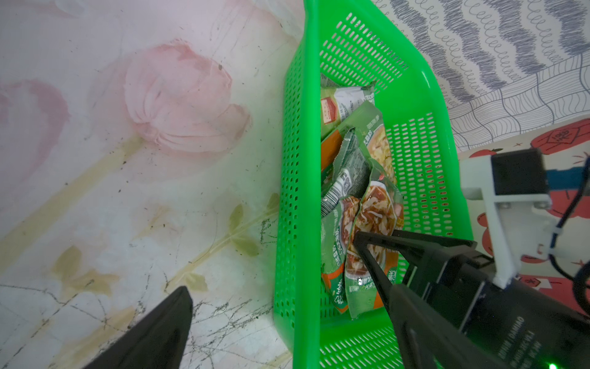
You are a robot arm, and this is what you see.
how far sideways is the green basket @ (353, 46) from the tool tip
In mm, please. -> Just about 81 millimeters to the right.
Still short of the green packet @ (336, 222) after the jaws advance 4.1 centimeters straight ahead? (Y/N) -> Y.
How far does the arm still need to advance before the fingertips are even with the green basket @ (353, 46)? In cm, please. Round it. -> 25 centimeters.
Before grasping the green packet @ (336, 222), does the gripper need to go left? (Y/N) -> N.
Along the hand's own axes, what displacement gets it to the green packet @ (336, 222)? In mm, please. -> Go 41 millimeters to the right, 27 millimeters down and 87 millimeters forward.
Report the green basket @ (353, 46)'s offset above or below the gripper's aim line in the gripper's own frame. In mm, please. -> Move 111 millimeters up.
